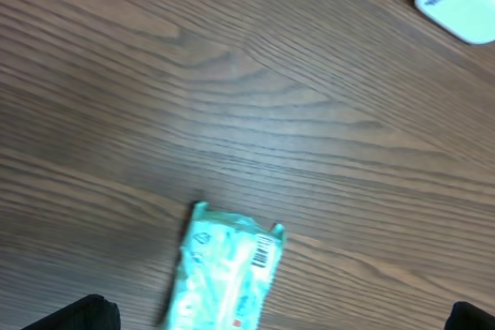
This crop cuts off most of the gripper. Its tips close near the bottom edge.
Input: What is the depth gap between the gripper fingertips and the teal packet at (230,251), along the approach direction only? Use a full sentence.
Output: Ignoring sideways offset, the teal packet at (230,251) is ahead of the fingertips along the tool axis by 0.147 meters.
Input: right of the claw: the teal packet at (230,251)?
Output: no
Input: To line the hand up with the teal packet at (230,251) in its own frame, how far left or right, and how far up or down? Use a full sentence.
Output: The sideways and vertical offset from the gripper's axis to the teal packet at (230,251) is 0.036 meters left and 0.083 meters down.
